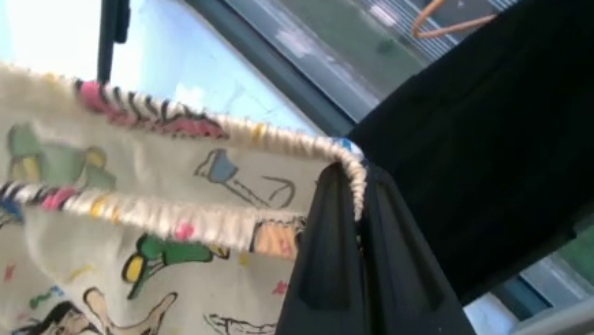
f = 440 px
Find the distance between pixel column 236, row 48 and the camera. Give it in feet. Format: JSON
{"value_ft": 5.1}
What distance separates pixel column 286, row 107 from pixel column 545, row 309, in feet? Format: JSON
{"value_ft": 3.4}
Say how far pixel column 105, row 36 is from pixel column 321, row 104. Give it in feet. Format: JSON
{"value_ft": 2.4}
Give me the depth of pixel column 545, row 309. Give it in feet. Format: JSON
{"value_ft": 4.2}
